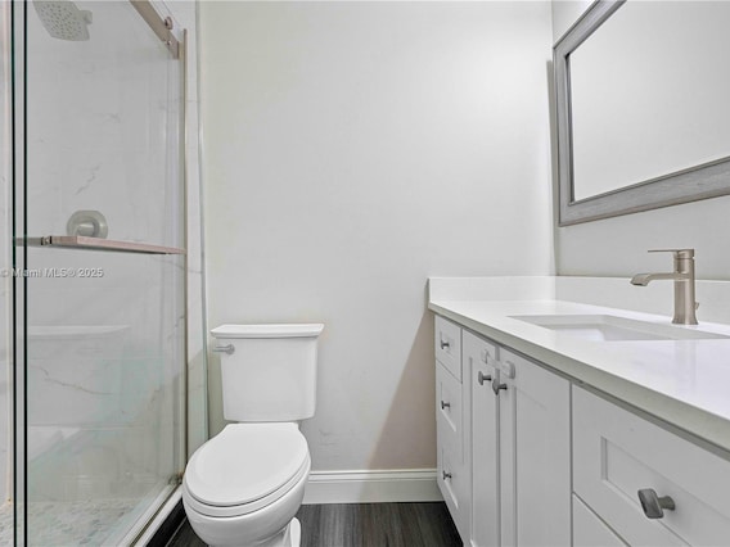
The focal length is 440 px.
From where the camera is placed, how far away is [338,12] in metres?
1.85

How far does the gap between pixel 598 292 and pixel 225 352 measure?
1389 millimetres

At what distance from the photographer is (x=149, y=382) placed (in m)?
1.50

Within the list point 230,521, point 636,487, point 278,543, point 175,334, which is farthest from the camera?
point 175,334

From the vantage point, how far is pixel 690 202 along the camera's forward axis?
4.12 feet

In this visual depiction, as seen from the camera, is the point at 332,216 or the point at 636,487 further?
the point at 332,216

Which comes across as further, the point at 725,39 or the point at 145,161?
the point at 145,161

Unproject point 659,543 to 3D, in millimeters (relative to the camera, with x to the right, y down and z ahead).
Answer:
(362, 332, 552)

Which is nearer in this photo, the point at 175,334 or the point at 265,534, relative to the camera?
the point at 265,534

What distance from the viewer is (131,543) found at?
4.41 feet

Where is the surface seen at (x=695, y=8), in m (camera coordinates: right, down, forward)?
(0.88, -0.71, 1.21)

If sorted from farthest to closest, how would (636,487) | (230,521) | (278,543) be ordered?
(278,543) → (230,521) → (636,487)

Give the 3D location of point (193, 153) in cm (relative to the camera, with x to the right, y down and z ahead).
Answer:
(-71, -49, 178)

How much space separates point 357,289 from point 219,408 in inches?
30.6

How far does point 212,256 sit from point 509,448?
1.34 metres

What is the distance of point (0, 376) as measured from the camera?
4.96 feet

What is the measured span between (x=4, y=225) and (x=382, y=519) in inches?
69.5

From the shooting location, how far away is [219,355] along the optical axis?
183 centimetres

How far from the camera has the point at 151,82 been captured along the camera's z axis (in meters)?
1.53

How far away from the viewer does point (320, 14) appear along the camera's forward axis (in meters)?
1.84

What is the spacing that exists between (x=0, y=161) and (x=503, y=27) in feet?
6.64

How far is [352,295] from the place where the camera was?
1849 millimetres

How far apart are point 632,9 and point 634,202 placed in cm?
62
